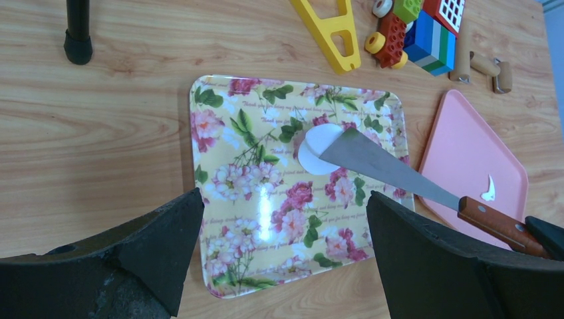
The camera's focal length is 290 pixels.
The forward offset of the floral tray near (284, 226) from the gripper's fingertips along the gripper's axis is 2.5 inches.
